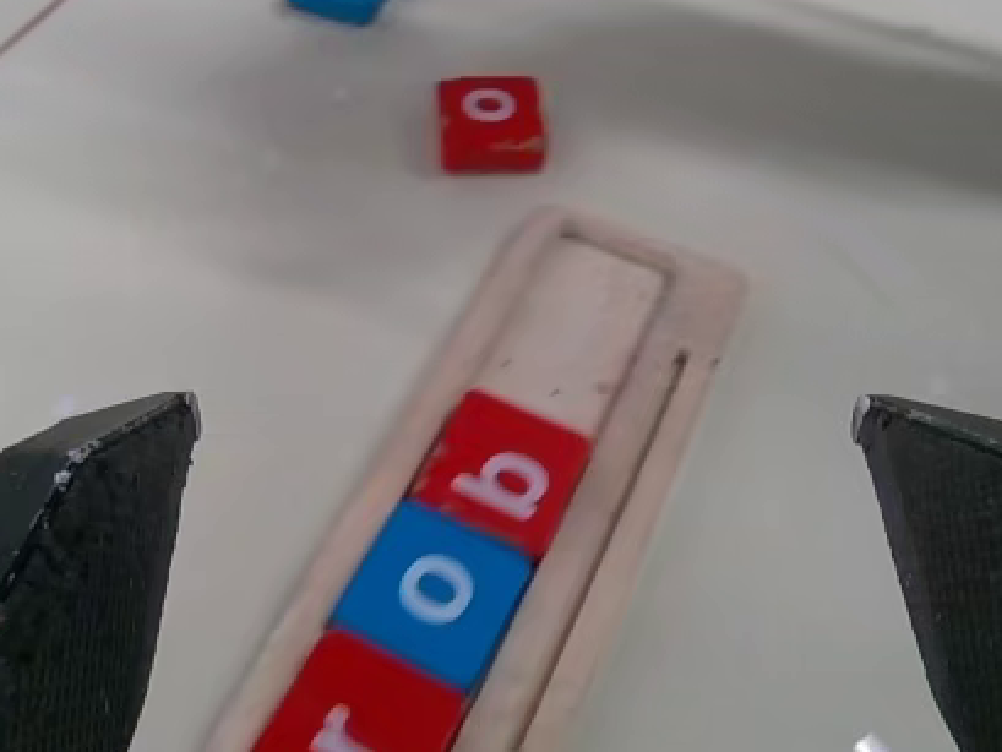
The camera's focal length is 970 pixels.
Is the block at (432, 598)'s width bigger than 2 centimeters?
Yes
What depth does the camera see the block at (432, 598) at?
Roughly 190 millimeters
